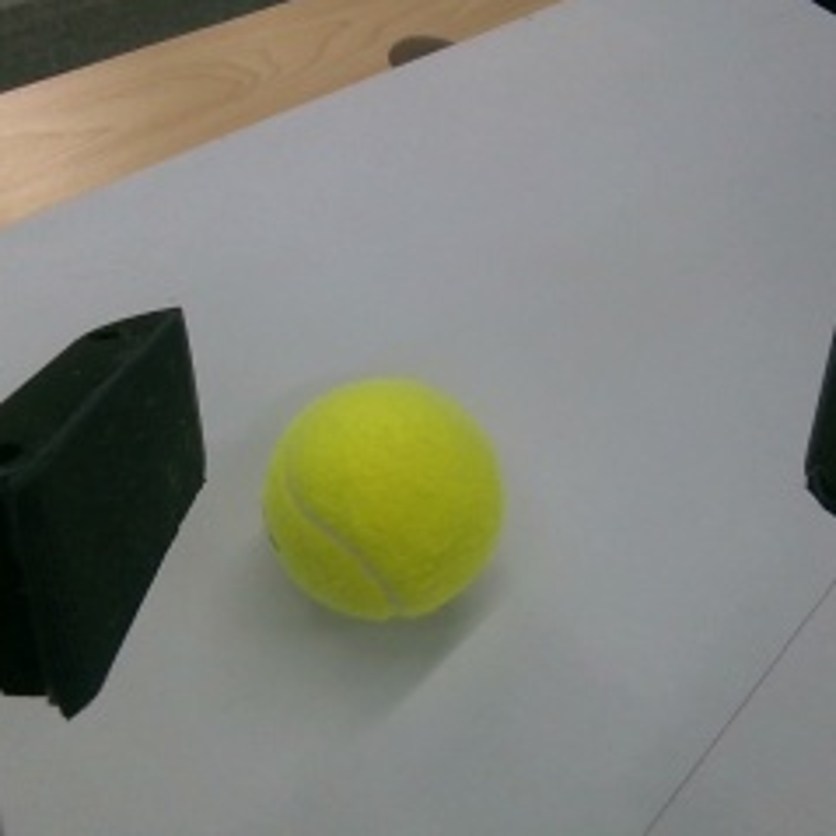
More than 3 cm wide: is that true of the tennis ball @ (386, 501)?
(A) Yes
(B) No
A
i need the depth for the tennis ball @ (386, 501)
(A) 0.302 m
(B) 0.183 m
B
